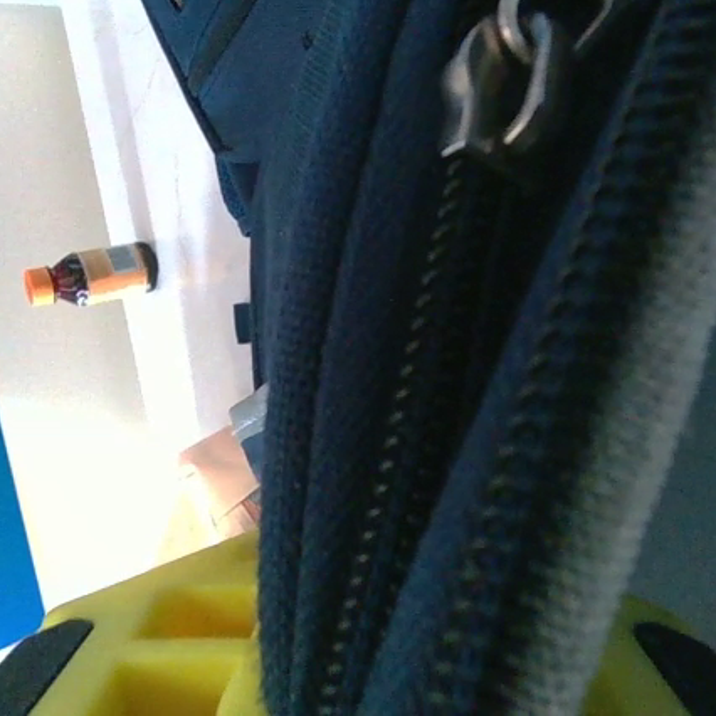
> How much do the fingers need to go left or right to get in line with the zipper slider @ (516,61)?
0.5 inches right
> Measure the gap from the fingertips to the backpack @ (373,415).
1.7 inches
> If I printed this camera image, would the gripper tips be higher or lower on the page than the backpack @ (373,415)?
lower
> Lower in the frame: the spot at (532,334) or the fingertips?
the fingertips
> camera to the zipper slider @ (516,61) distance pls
2.2 inches
